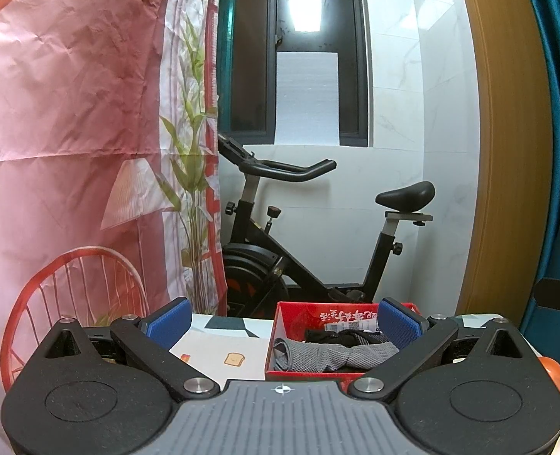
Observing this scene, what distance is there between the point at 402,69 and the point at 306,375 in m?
1.363

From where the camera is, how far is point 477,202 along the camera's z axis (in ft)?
2.485

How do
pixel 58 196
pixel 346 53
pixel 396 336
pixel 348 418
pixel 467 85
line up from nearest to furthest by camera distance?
pixel 348 418
pixel 396 336
pixel 58 196
pixel 467 85
pixel 346 53

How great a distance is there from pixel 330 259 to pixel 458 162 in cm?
76.2

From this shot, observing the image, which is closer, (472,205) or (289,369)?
(289,369)

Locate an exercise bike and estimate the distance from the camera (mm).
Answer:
(293, 269), 1162 mm

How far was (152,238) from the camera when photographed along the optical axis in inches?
23.41

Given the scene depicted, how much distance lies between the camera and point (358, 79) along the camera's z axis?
1.330 meters

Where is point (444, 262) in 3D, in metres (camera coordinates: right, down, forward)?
(0.659, 0.138, 1.022)

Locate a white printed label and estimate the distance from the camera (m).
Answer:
(353, 326), 0.588 m

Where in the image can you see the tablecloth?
(234, 358)

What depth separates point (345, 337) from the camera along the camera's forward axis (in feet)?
1.732

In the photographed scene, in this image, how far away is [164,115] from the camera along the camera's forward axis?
59.8 centimetres

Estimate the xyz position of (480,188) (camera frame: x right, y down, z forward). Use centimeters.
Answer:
(62.2, -12.2, 73.3)

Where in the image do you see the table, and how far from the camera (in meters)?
(220, 342), 0.642 meters

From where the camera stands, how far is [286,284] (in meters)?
1.204

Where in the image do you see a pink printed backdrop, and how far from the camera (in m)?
(69, 126), 0.316 m

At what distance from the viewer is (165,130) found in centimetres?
61.3

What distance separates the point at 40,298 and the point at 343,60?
1.569 meters

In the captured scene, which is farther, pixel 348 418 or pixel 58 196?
pixel 58 196

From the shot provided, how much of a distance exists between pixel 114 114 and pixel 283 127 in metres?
1.100

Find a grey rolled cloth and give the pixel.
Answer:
[328,357]

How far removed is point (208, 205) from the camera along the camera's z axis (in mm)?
921
